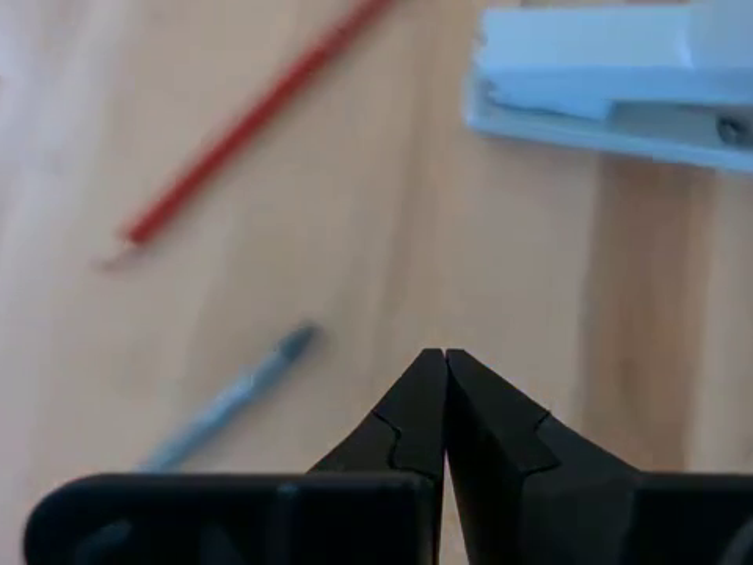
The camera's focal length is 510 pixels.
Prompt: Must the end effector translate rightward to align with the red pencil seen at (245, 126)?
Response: No

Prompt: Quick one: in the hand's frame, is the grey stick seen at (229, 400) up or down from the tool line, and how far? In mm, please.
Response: Shift 41 mm down.

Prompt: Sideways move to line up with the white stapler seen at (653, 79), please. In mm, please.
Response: 66 mm to the right, roughly.

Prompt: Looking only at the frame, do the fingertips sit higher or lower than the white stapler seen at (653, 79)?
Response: The fingertips are lower in the frame.

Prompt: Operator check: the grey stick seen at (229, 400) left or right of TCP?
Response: Confirmed: left.

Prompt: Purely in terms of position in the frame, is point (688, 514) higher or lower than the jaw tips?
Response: In the frame, point (688, 514) appears lower than the jaw tips.

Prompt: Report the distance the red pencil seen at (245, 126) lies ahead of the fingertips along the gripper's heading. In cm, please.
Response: Approx. 11.1 cm.

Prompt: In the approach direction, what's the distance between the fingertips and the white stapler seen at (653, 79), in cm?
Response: Roughly 7.2 cm.

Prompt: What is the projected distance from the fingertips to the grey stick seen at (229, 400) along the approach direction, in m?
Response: About 0.054 m along the axis.

